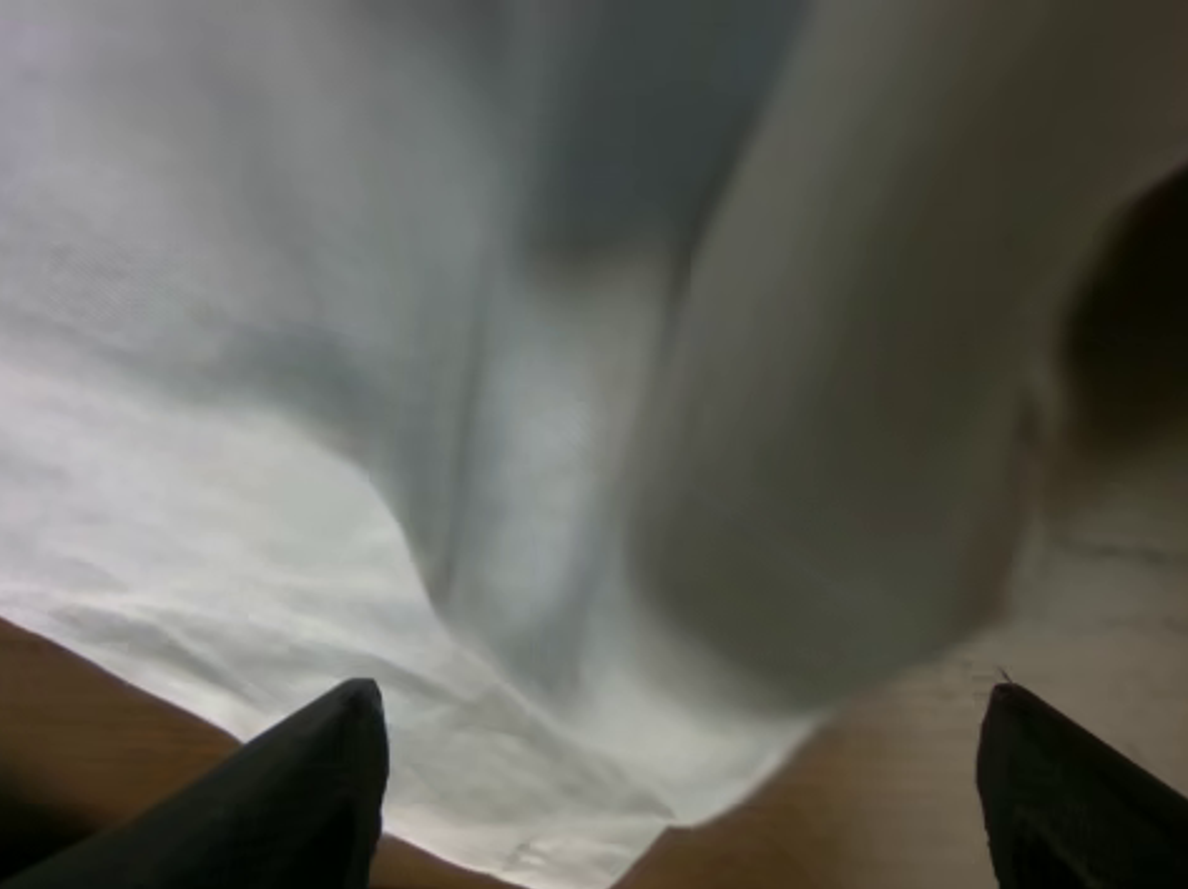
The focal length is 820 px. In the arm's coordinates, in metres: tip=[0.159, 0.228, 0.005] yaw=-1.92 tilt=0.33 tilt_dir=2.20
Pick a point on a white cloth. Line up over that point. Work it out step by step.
White cloth: at (531, 300)
Spot straight below the gripper: (711, 609)
Error right in the picture ≈ -0.019 m
Error up in the picture ≈ 0.045 m
Picture right, in the arm's axes = (cos(yaw), sin(yaw)) = (cos(-1.92), sin(-1.92)) = (-0.342, -0.940)
Picture up, in the arm's axes = (-sin(yaw), cos(yaw)) = (0.940, -0.342)
Move = error right * picture right + error up * picture up = -0.019 * (-0.342, -0.940) + 0.045 * (0.940, -0.342) = (0.049, 0.002) m
Target = tip + move = (0.159, 0.228) + (0.049, 0.002) = (0.208, 0.230) m
Length of the move = sqrt(0.049^2 + 0.002^2) = 0.049 m
Lined up to begin with (within 0.02 m)? 0.049 >= 0.02, so no
